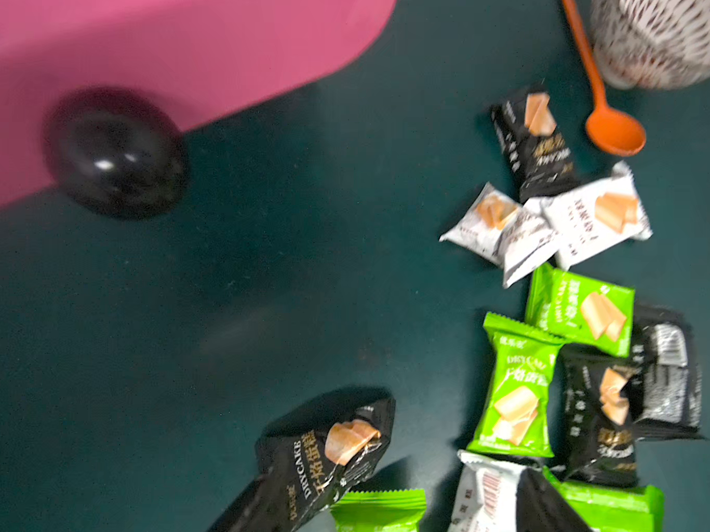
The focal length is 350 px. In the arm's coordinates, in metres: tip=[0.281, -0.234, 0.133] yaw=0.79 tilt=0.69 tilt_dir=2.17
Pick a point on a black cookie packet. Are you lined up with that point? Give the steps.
Black cookie packet: pixel (665, 387)
Spot straight below the gripper: (377, 431)
Offset right in the picture ~ 0.181 m
Offset up in the picture ~ 0.019 m
Picture right, in the arm's axes = (cos(yaw), sin(yaw)) = (cos(0.79), sin(0.79)) = (0.704, 0.710)
Picture up, in the arm's axes = (-sin(yaw), cos(yaw)) = (-0.710, 0.704)
Move = offset right * picture right + offset up * picture up = 0.181 * (0.704, 0.710) + 0.019 * (-0.710, 0.704) = (0.114, 0.142) m
Target = tip + move = (0.281, -0.234) + (0.114, 0.142) = (0.395, -0.092) m
Length of the move = sqrt(0.114**2 + 0.142**2) = 0.182 m
Lined up (within 0.02 m)? 0.182 >= 0.02, so no
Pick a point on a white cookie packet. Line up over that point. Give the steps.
White cookie packet: pixel (596, 215)
Spot straight below the gripper: (377, 431)
Offset right in the picture ~ 0.151 m
Offset up in the picture ~ 0.129 m
Picture right, in the arm's axes = (cos(yaw), sin(yaw)) = (cos(0.79), sin(0.79)) = (0.704, 0.710)
Picture up, in the arm's axes = (-sin(yaw), cos(yaw)) = (-0.710, 0.704)
Move = offset right * picture right + offset up * picture up = 0.151 * (0.704, 0.710) + 0.129 * (-0.710, 0.704) = (0.015, 0.198) m
Target = tip + move = (0.281, -0.234) + (0.015, 0.198) = (0.296, -0.036) m
Length of the move = sqrt(0.015**2 + 0.198**2) = 0.199 m
Lined up already (within 0.02 m)? 0.199 >= 0.02, so no
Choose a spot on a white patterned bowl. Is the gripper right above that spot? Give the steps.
White patterned bowl: pixel (648, 52)
Spot straight below the gripper: (377, 431)
Offset right in the picture ~ 0.173 m
Offset up in the picture ~ 0.221 m
Picture right, in the arm's axes = (cos(yaw), sin(yaw)) = (cos(0.79), sin(0.79)) = (0.704, 0.710)
Picture up, in the arm's axes = (-sin(yaw), cos(yaw)) = (-0.710, 0.704)
Move = offset right * picture right + offset up * picture up = 0.173 * (0.704, 0.710) + 0.221 * (-0.710, 0.704) = (-0.035, 0.278) m
Target = tip + move = (0.281, -0.234) + (-0.035, 0.278) = (0.246, 0.044) m
Length of the move = sqrt((-0.035)**2 + 0.278**2) = 0.280 m
Lined up (within 0.02 m)? 0.280 >= 0.02, so no
